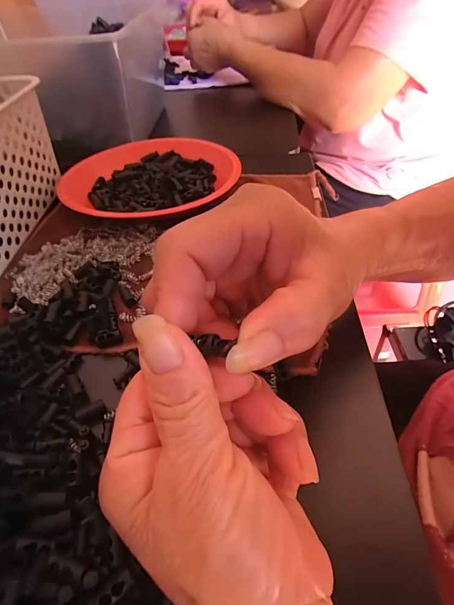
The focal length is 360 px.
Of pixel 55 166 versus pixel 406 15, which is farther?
pixel 406 15

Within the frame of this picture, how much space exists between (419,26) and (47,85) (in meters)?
0.555

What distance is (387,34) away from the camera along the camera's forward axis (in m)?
0.553

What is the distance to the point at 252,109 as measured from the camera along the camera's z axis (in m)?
0.740

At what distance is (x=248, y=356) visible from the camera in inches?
4.89

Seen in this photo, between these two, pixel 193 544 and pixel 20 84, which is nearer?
pixel 193 544

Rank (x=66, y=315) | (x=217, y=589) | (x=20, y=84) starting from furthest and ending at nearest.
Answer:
1. (x=20, y=84)
2. (x=66, y=315)
3. (x=217, y=589)

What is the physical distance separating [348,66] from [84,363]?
574 millimetres

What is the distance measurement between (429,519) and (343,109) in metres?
0.556

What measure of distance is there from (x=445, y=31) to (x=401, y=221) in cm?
62.5

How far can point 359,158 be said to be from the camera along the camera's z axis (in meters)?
0.781

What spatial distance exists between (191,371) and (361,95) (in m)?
0.600

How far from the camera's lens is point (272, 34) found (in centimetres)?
92.2

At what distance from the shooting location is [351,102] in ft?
1.876

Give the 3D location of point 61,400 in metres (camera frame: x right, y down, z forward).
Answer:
(-0.109, 0.065, 0.237)

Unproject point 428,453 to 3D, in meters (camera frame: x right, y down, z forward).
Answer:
(0.185, 0.139, 0.322)

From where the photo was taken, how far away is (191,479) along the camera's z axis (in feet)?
0.361

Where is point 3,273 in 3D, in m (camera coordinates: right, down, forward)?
(-0.208, -0.026, 0.343)

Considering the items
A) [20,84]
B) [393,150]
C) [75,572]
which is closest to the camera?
[75,572]

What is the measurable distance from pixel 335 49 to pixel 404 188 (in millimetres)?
310

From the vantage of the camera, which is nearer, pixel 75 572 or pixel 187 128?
pixel 75 572

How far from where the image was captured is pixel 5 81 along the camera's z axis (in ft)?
1.381

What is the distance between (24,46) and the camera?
17.62 inches
